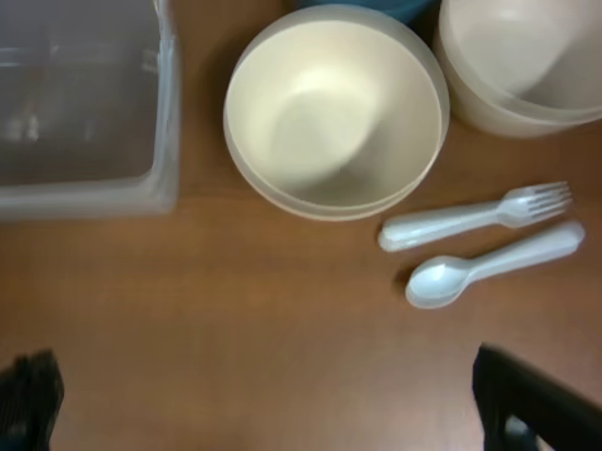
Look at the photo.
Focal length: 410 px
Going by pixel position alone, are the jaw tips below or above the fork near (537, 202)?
Below.

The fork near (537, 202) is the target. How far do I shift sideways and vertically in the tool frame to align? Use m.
right by 0.248 and down by 0.060

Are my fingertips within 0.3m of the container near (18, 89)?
No.

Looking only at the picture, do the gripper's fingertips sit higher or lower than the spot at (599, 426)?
Higher.

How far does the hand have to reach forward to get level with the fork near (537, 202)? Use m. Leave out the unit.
0.264

